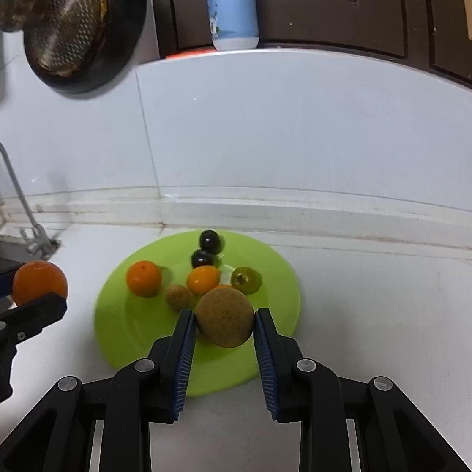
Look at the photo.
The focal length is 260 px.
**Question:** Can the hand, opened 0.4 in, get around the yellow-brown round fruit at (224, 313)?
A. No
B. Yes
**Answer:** A

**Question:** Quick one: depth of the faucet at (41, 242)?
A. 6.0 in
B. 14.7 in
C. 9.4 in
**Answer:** B

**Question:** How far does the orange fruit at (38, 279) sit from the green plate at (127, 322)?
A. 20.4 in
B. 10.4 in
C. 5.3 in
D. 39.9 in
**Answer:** C

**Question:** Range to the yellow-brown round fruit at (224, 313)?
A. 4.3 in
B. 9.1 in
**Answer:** A

